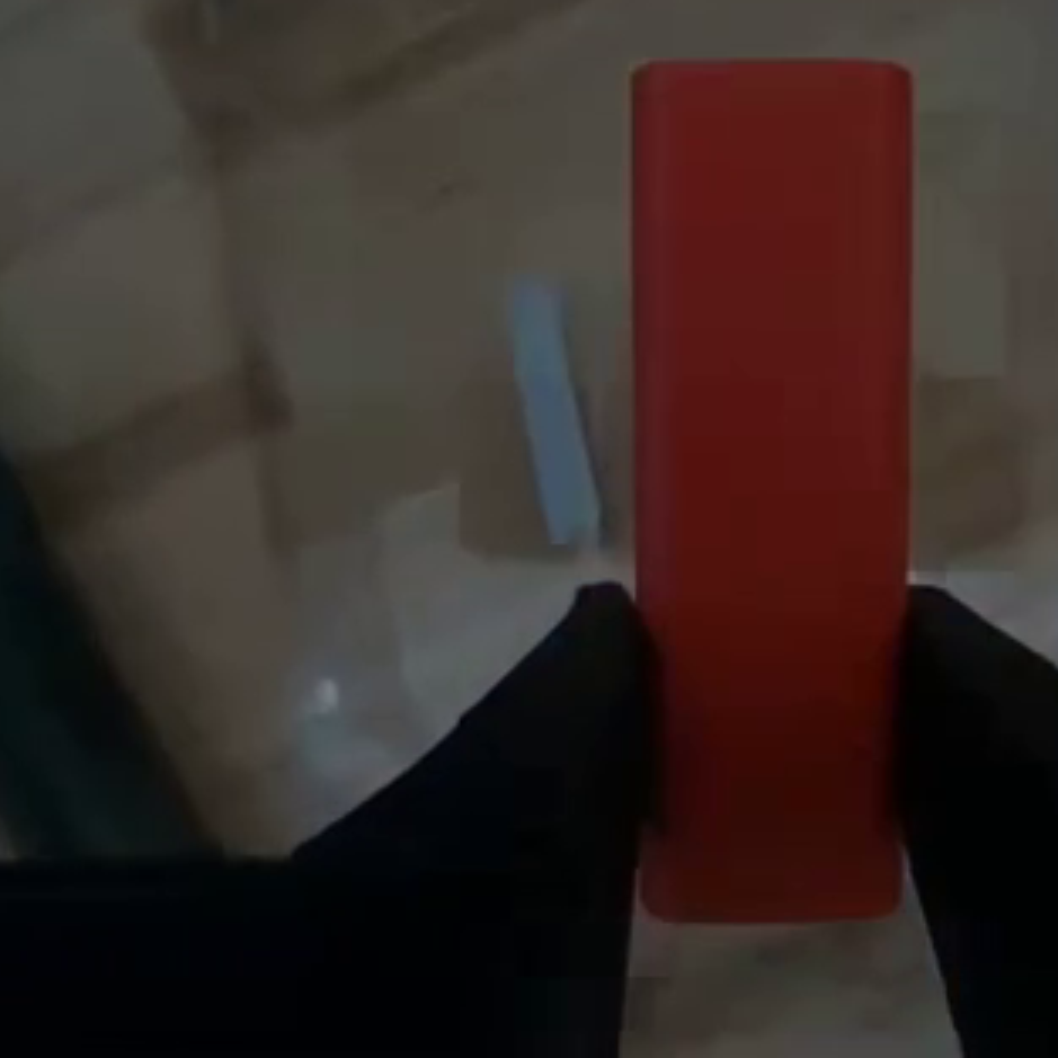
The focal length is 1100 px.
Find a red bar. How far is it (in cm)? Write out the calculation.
Position in the image: (768, 140)
Edges: (772, 62), (772, 921)
Size in pixels = 921 - 62 = 859 px
Actual size: about 7.4 cm
Distance = focal length * actual size / size in pixels = 1100 * 7.4 / 859 = 9.5 cm
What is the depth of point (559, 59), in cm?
18.4
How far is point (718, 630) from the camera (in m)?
0.094
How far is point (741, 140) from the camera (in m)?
0.090
